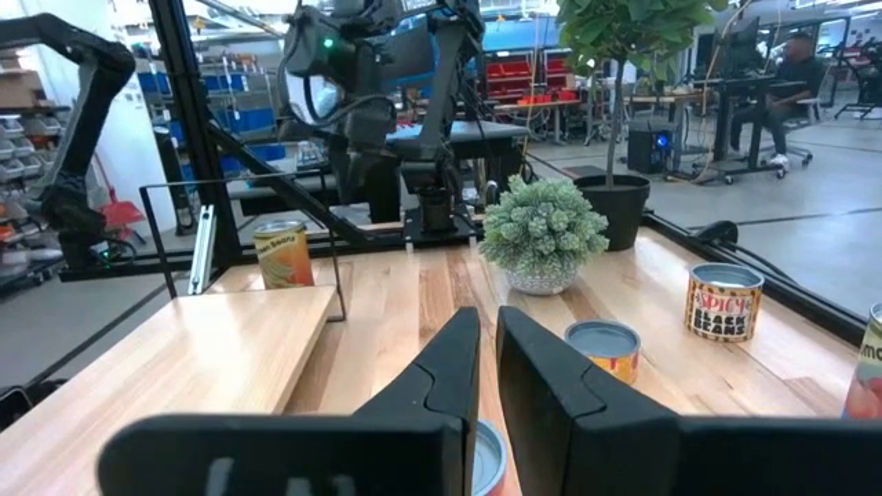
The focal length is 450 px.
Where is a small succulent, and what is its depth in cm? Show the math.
Pixel: (543, 226)
Opposite edges: (484, 220), (599, 233)
Apparent size = √((599 − 484)² + (233 − 220)²) = 116 px
Physical size ≈ 13.1 cm
Distance = focal length × physical size / apparent size = 450 × 13.1 / 116 = 50.8 cm
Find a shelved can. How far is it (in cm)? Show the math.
Pixel: (280, 236)
Opposite edges: (258, 258), (307, 250)
Apparent size = √((307 − 258)² + (258 − 250)²) = 50 px
Physical size ≈ 6.1 cm
Distance = focal length × physical size / apparent size = 450 × 6.1 / 50 = 54.9 cm
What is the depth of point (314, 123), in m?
0.556
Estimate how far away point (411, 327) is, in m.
0.501
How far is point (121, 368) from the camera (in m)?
0.416
